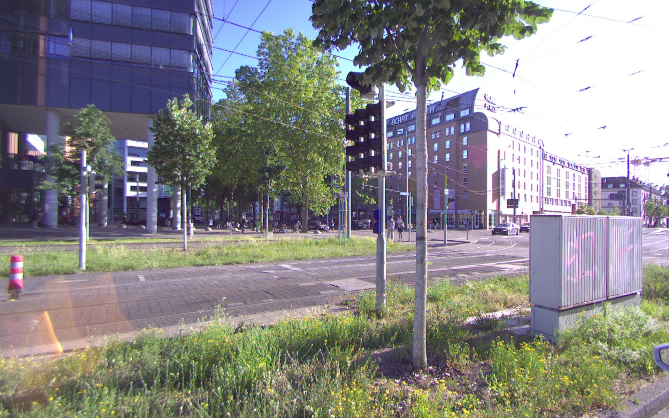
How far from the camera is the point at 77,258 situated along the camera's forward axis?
10152mm

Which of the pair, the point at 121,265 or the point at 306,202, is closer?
the point at 121,265

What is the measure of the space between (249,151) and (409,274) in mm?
25645

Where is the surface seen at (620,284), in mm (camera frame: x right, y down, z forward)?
(4060, 1007, 4915)

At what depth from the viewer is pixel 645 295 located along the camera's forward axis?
247 inches

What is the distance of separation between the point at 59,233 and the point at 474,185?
66.8 meters

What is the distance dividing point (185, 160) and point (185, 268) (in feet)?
19.5

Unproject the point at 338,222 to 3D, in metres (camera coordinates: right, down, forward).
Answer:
(0.07, 0.70, 21.81)

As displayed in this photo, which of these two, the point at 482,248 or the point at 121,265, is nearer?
the point at 121,265

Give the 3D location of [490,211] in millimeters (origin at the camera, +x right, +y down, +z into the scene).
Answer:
(31567, -46, 70633)

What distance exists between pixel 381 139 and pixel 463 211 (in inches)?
2845

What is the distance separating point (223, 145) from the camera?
38390 millimetres

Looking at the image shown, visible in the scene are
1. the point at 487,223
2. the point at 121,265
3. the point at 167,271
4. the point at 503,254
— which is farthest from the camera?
the point at 487,223

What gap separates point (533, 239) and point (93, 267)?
11.4m

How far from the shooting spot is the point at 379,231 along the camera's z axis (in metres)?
5.87

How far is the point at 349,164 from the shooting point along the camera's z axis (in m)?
5.91

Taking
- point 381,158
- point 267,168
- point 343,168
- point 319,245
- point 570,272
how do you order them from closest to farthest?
point 570,272 → point 381,158 → point 343,168 → point 319,245 → point 267,168

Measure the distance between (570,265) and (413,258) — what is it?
374 inches

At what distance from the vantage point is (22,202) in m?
29.1

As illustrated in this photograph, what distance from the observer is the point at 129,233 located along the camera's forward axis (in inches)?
1069

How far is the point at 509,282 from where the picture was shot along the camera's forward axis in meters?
8.30

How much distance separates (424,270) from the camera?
34.5 feet

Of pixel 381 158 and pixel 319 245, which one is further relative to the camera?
pixel 319 245
